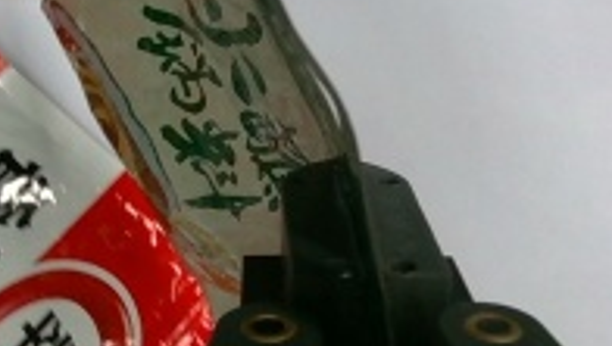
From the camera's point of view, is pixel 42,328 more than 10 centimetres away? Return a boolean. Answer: true
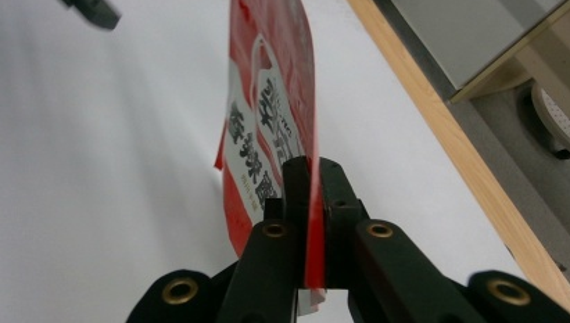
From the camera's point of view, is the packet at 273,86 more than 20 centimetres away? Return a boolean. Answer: false
